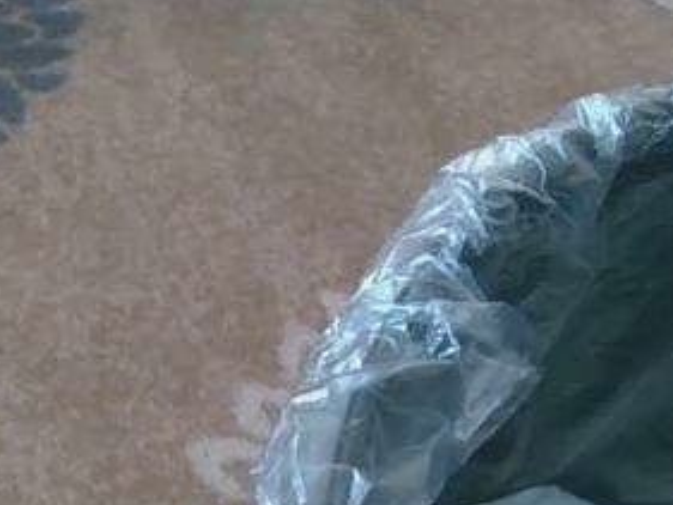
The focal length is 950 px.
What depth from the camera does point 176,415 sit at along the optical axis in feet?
1.659

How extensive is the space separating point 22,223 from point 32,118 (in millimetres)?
93

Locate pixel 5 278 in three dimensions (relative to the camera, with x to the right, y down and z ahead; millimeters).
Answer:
(-193, 15, 537)

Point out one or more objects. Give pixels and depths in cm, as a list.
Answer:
- crinkly liner [405, 417]: 16.8 cm

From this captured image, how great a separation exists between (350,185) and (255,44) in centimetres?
15.0

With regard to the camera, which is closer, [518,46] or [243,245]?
[243,245]

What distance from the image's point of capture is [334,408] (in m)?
0.162

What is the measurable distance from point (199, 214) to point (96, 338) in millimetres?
117

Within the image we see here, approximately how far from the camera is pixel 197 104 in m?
0.668

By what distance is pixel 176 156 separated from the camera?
0.631 m

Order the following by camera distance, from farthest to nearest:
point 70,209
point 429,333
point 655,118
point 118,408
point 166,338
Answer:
point 70,209, point 166,338, point 118,408, point 655,118, point 429,333

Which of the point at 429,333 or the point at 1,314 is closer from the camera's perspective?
the point at 429,333

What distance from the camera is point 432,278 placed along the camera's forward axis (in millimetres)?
179

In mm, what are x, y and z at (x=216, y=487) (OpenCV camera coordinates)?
(-63, 123, 483)

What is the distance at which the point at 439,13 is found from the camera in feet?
2.632

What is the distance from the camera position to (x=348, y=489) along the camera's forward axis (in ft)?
0.525

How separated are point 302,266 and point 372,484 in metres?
0.433

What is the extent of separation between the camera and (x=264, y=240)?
602 millimetres
